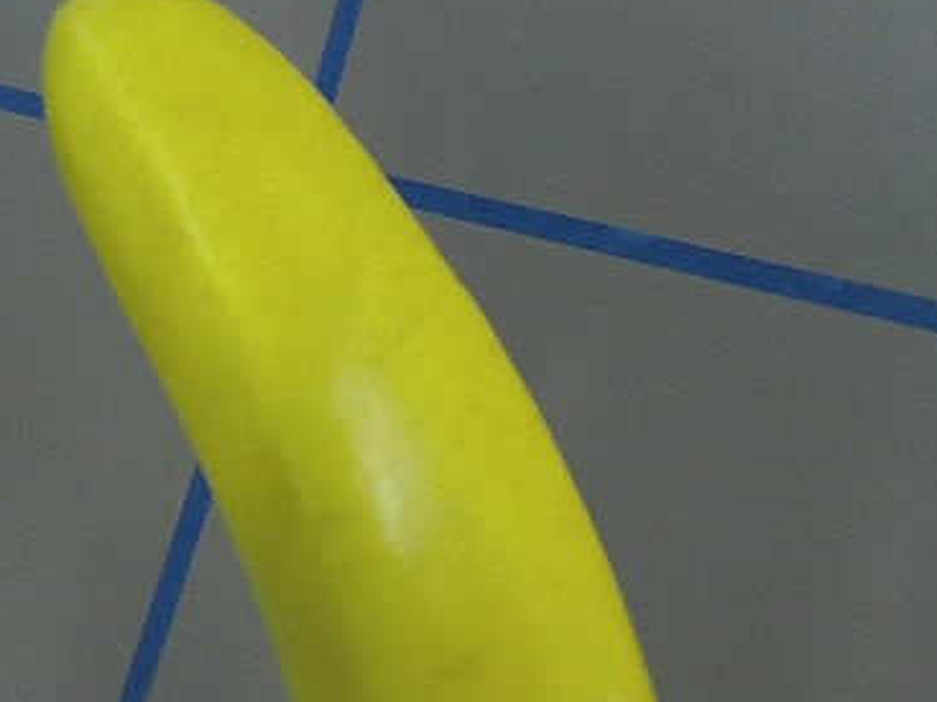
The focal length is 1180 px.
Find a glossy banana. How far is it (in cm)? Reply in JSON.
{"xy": [412, 532], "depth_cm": 13.3}
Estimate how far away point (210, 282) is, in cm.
15.2
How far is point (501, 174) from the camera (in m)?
0.422
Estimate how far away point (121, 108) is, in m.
0.167
